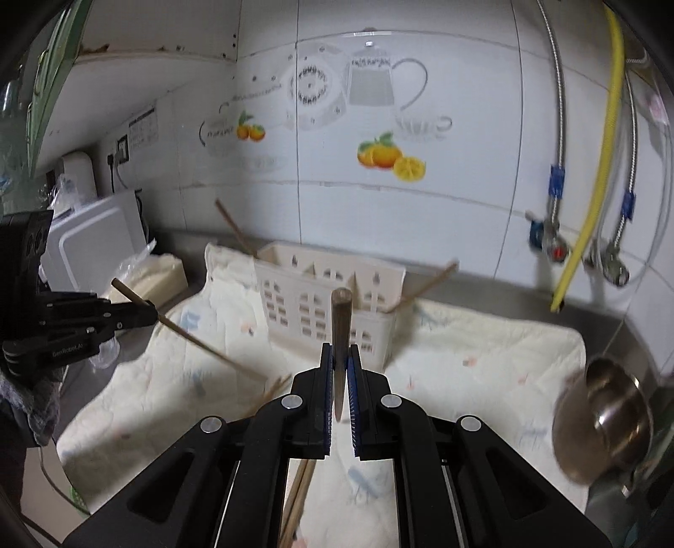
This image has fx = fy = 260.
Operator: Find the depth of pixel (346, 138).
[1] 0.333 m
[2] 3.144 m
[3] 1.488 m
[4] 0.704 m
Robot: 1
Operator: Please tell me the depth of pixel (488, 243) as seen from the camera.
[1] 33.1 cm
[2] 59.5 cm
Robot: 1
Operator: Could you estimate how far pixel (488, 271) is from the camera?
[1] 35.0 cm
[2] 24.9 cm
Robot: 1
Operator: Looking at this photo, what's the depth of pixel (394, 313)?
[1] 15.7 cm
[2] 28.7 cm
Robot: 2
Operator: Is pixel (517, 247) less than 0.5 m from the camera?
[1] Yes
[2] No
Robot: 1
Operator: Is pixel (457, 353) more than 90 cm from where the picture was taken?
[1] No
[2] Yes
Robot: 1
